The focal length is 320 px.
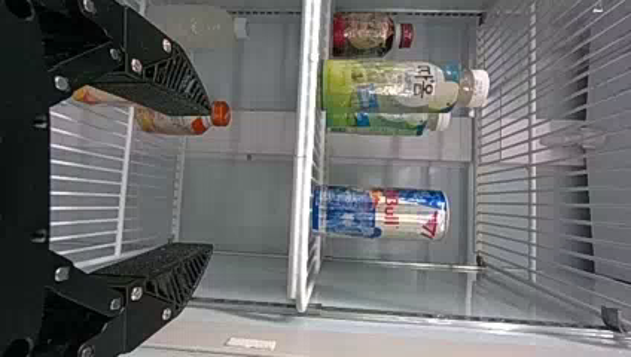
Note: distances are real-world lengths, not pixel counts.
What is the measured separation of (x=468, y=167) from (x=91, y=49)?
61.0 cm

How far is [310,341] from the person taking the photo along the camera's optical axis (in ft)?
0.790

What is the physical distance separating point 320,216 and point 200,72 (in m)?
0.485

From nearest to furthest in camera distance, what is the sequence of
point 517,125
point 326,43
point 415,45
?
point 326,43 → point 517,125 → point 415,45

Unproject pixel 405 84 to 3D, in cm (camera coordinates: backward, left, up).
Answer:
(-33.0, -8.7, 9.5)

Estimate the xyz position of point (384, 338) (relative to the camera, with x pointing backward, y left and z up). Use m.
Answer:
(-0.253, -0.050, -0.127)

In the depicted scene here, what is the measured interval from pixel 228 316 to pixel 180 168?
1.354 ft

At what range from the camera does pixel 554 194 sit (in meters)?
0.582

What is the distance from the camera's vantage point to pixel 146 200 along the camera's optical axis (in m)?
0.570

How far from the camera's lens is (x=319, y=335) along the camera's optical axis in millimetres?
251

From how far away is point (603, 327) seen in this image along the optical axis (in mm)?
282

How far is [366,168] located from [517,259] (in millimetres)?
293

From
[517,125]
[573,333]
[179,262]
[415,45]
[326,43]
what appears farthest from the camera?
[415,45]

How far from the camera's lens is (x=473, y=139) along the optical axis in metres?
0.588

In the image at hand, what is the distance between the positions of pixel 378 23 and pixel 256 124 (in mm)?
288

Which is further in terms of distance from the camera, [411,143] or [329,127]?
[411,143]

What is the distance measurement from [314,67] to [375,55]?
0.861 ft

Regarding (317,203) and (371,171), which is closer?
(317,203)

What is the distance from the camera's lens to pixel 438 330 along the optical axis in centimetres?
27.6

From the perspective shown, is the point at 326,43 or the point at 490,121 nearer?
the point at 326,43

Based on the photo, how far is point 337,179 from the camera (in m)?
0.621

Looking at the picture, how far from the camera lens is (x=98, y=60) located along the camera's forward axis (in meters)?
0.112

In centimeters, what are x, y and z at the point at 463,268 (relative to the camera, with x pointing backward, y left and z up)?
(-56.3, -25.0, -16.0)
